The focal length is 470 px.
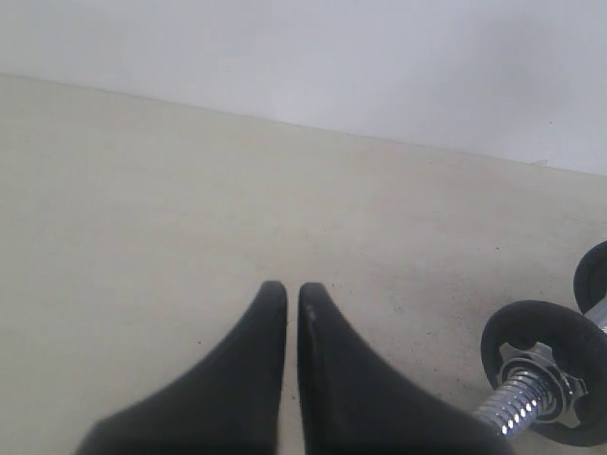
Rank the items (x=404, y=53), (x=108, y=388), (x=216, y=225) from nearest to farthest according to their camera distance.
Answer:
(x=108, y=388) → (x=216, y=225) → (x=404, y=53)

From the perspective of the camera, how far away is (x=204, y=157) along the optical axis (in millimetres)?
552

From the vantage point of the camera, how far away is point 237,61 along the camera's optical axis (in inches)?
24.25

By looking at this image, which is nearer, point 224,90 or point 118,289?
point 118,289

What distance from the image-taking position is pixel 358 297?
40.3cm

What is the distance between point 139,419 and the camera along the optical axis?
6.4cm

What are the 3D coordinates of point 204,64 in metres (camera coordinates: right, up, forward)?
(-0.132, 0.216, 0.620)

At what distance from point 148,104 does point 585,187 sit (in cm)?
61.2

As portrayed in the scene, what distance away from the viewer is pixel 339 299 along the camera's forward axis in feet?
1.30

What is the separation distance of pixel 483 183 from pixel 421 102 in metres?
0.14

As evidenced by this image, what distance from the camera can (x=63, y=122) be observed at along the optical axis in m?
0.56

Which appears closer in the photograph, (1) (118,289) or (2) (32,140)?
(1) (118,289)

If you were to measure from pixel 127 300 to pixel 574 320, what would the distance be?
30.2 cm

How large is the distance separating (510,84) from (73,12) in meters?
0.56

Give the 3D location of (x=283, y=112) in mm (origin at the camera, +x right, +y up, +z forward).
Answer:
(-28, 162, 660)

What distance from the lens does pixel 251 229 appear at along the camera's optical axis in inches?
17.88

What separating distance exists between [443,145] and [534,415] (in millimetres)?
456

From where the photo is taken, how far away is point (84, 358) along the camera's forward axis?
0.31 metres

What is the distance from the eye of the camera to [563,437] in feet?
0.99

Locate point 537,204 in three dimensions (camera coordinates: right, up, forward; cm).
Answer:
(29.1, 2.9, 59.5)

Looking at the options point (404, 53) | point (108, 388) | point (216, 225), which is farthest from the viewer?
point (404, 53)

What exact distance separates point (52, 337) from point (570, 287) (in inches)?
17.73
